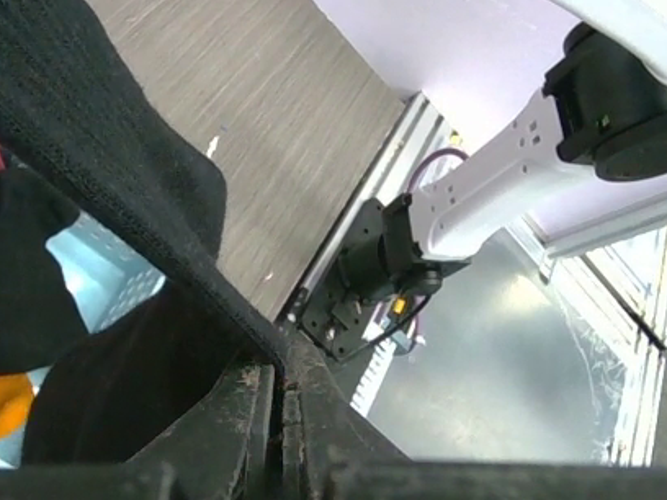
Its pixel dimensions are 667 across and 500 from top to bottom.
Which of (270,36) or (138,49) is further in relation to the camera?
(270,36)

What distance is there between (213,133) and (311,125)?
13.8 cm

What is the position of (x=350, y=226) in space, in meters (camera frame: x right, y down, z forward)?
(0.017, -0.026, 0.783)

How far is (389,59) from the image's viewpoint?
0.918m

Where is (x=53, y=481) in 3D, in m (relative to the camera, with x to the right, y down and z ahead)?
(-0.014, 0.011, 0.033)

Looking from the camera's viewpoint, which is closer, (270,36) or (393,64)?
(270,36)

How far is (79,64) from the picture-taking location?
100mm

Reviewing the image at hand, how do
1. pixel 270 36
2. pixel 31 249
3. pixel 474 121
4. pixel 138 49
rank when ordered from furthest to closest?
1. pixel 474 121
2. pixel 270 36
3. pixel 138 49
4. pixel 31 249

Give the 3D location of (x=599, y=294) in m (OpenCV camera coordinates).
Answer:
(0.393, 0.067, 1.080)

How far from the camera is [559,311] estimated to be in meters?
1.001

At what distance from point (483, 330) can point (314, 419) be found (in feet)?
2.650

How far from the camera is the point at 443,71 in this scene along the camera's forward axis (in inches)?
35.94

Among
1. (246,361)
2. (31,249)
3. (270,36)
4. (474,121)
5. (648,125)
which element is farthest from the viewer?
(474,121)

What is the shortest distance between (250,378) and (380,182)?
0.741m

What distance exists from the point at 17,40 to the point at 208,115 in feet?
2.079

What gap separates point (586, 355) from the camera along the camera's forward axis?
39.69 inches

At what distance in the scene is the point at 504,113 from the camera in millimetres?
933

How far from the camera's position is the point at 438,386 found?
79.8 centimetres

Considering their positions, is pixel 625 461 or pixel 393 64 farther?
pixel 625 461

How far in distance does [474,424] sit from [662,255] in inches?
24.85

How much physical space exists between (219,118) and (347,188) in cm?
17.3

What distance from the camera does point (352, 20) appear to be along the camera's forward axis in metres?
0.891

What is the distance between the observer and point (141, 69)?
26.47 inches
